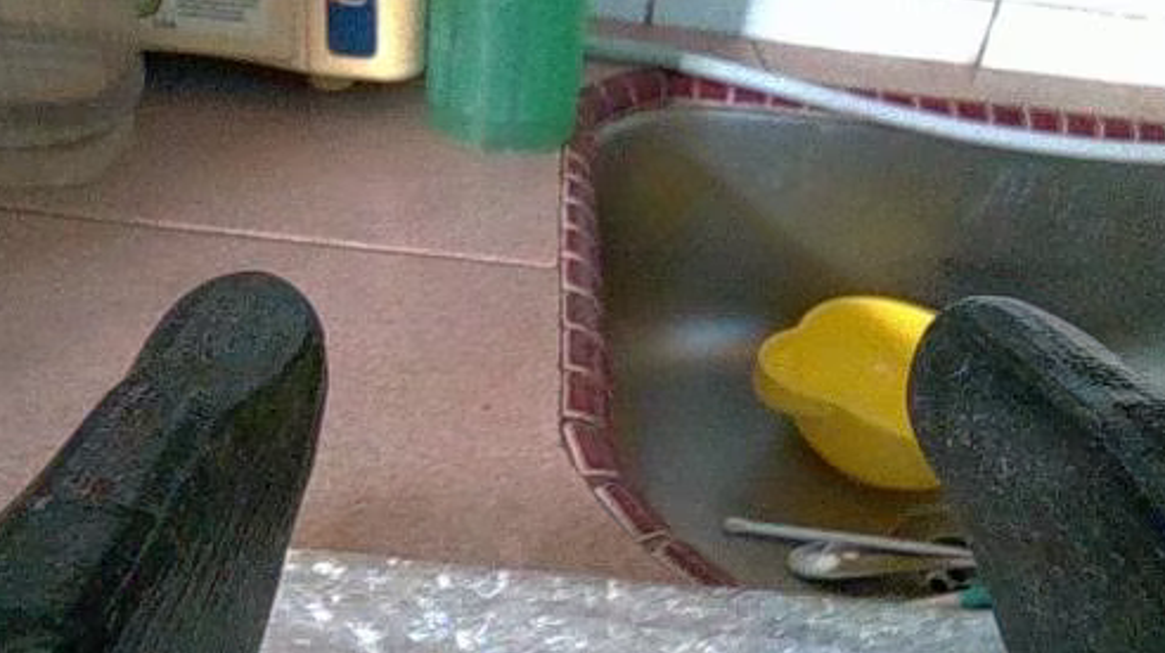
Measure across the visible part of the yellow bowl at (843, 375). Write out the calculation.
Physical span: about 8.5 cm
Edges: (840, 299), (848, 474)
Span in the image = sqrt((848 - 840)^2 + (474 - 299)^2) = 175 px
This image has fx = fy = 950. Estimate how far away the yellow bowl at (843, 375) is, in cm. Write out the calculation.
Depth = focal length * physical span / span in the image = 950 * 8.5 / 175 = 46.1 cm
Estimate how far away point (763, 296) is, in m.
0.486
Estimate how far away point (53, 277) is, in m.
0.256
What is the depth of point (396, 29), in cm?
34.1
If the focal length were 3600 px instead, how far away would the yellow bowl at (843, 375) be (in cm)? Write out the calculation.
Depth = focal length * physical span / span in the image = 3600 * 8.5 / 175 = 174.9 cm
